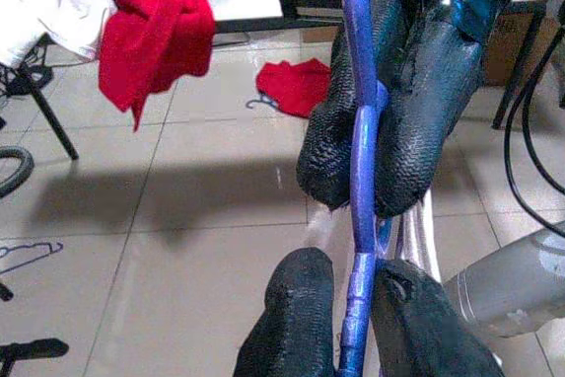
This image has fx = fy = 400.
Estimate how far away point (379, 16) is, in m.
0.098
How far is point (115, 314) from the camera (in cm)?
102.4
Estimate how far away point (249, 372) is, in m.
0.065
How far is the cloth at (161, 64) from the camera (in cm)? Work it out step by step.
Real size ≈ 14.8 cm
Edge pixels: (101, 64), (208, 64)
Apparent size = 208 - 101 = 107 px
Distance = focal length · real size / apparent size = 400 · 14.8 / 107 = 55.3 cm
